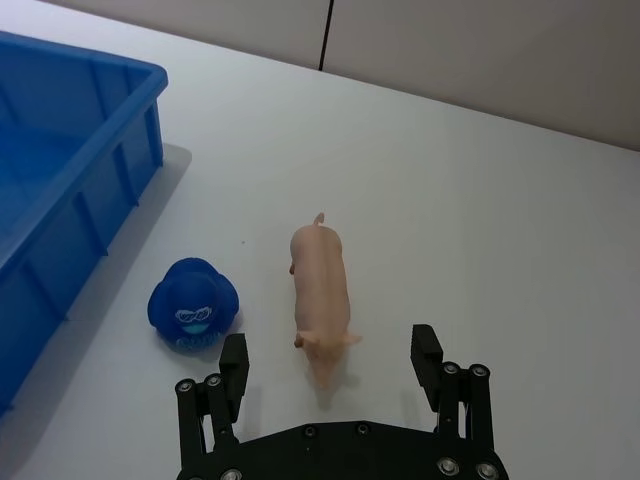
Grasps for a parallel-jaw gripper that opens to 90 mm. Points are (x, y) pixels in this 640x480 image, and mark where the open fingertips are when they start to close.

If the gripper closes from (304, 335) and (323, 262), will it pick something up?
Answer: No

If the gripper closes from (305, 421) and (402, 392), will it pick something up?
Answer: No

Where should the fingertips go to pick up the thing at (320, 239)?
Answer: [[272, 312], [358, 311]]

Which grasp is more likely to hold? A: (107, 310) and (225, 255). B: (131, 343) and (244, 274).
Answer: B

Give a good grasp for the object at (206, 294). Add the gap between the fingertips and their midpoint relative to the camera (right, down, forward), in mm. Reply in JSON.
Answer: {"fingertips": [[126, 318], [257, 298]], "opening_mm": 71, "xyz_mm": [-68, 38, 219]}

